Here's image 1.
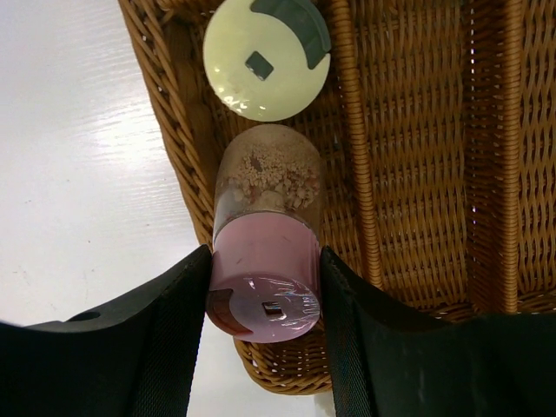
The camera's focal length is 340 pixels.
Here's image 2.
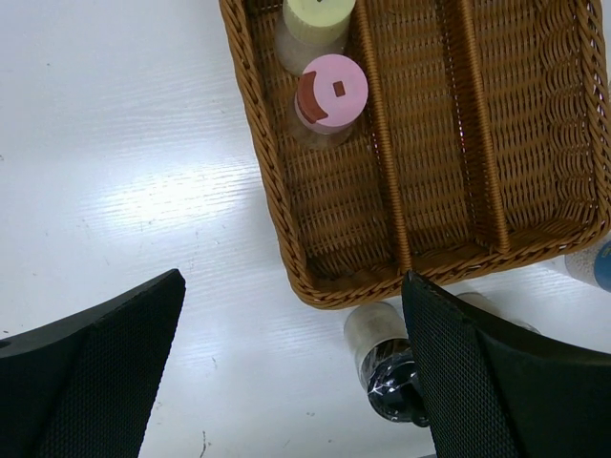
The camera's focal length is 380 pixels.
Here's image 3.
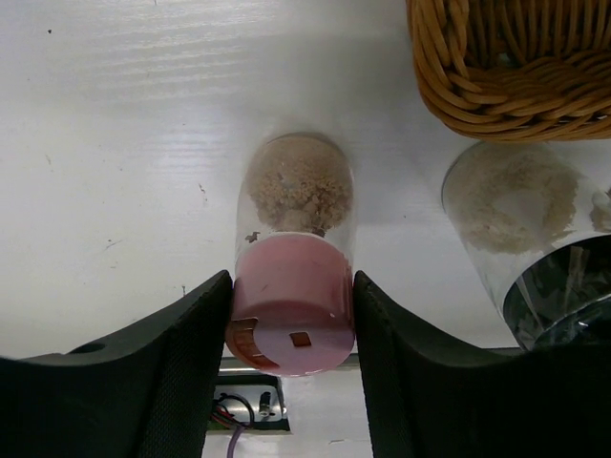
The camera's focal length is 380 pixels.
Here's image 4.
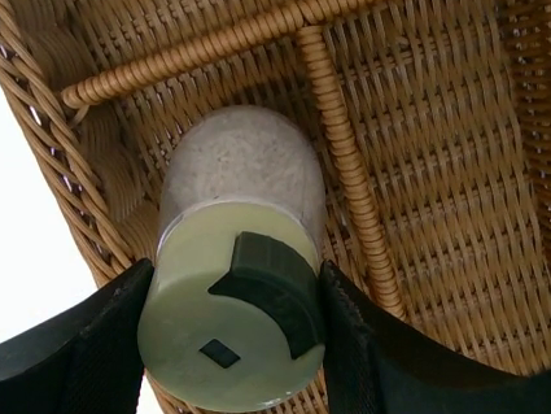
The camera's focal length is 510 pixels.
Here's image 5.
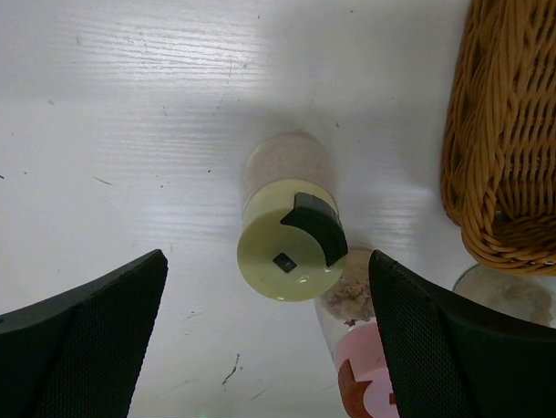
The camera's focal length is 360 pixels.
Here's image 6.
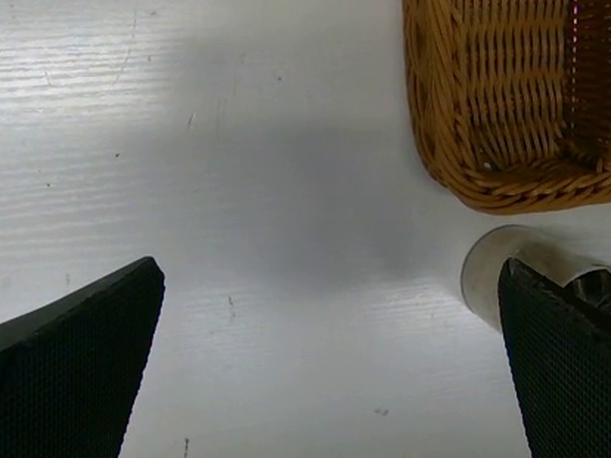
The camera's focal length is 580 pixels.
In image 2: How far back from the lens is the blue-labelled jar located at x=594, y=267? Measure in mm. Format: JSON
{"result_mm": 358}

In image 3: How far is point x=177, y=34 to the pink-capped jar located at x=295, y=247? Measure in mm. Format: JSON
{"result_mm": 115}

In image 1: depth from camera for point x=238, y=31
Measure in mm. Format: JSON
{"result_mm": 121}

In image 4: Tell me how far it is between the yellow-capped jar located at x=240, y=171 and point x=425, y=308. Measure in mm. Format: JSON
{"result_mm": 159}

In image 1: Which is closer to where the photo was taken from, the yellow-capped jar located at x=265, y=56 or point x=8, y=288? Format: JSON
{"result": "yellow-capped jar located at x=265, y=56"}

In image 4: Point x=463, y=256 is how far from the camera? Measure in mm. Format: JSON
{"result_mm": 251}

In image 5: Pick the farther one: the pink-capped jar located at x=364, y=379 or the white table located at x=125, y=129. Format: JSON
{"result": "white table"}

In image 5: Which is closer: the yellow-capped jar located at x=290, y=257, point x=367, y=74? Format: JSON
{"result": "yellow-capped jar located at x=290, y=257"}

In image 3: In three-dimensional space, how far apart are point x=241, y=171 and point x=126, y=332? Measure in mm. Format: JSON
{"result_mm": 137}

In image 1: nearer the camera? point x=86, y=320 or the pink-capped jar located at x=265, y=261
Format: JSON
{"result": "point x=86, y=320"}

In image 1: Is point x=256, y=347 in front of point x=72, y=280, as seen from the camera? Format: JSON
{"result": true}

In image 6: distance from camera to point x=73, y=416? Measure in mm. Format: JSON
{"result_mm": 108}

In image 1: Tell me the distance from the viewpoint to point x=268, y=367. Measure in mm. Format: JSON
{"result_mm": 254}

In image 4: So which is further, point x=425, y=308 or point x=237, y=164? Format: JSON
{"result": "point x=425, y=308"}

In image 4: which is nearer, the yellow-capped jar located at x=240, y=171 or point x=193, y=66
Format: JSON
{"result": "yellow-capped jar located at x=240, y=171"}

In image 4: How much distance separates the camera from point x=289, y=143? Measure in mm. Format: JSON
{"result_mm": 165}

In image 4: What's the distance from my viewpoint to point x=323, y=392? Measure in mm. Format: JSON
{"result_mm": 278}

